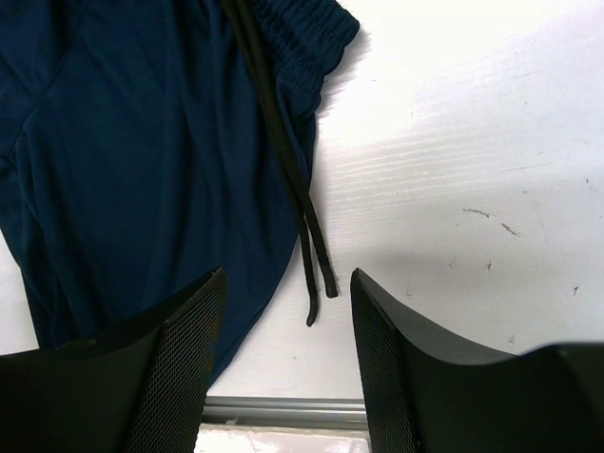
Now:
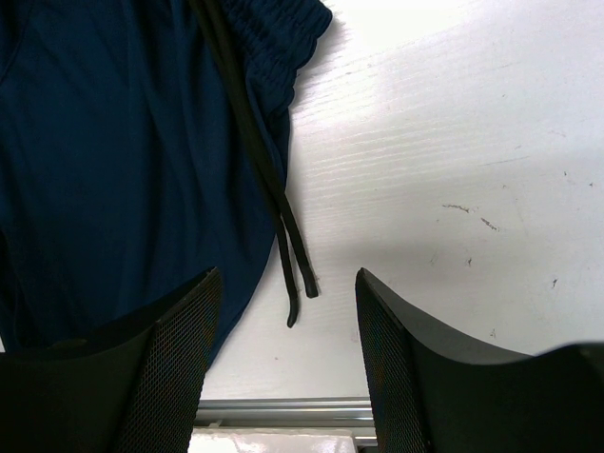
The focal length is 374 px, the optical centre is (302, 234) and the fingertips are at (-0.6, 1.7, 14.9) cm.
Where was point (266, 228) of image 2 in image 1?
[290, 229]
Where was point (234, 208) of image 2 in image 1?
[260, 208]
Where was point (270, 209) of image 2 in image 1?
[294, 210]
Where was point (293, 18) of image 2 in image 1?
[323, 28]
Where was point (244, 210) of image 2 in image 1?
[270, 210]
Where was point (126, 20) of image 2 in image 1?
[167, 29]
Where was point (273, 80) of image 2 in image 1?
[302, 86]
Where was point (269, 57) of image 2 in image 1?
[298, 64]
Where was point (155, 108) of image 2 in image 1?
[189, 112]
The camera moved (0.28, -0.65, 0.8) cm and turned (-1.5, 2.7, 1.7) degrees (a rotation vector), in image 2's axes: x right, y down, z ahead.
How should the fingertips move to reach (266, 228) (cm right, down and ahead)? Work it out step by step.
Same point in image 1: (290, 229)
Lens distortion: small
Without the rotation = (290, 229) rotated by (1.5, -2.7, -1.7) degrees = (272, 220)
Parallax in y = 220 − 228 = -8 px, too small to triangulate
Depth ≈ 24.3 cm
Right of the camera = (x − centre x) × depth ÷ focal length = (266 − 302) × 24.3 ÷ 374 = -2.3 cm
Down from the camera = (y − centre y) × depth ÷ focal length = (228 − 234) × 24.3 ÷ 374 = -0.4 cm
From the fingertips = (right, down, depth) − fingertips = (-2.3, -0.4, 24.3) − (-0.6, 1.7, 14.9) = (-1.7, -2.1, 9.4) cm
Would the fingertips close on that exact spot? no
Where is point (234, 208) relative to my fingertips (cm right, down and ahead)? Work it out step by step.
Same point in image 1: (260, 208)
Lens distortion: small
Without the rotation = (260, 208) rotated by (1.5, -2.7, -1.7) degrees = (241, 199)
Parallax in y = 199 − 208 = -9 px, too small to triangulate
Depth ≈ 22.7 cm
Right of the camera = (x − centre x) × depth ÷ focal length = (234 − 302) × 22.7 ÷ 374 = -4.1 cm
Down from the camera = (y − centre y) × depth ÷ focal length = (208 − 234) × 22.7 ÷ 374 = -1.6 cm
From the fingertips = (right, down, depth) − fingertips = (-4.1, -1.6, 22.7) − (-0.6, 1.7, 14.9) = (-3.5, -3.3, 7.8) cm
Would the fingertips close on that exact spot? no
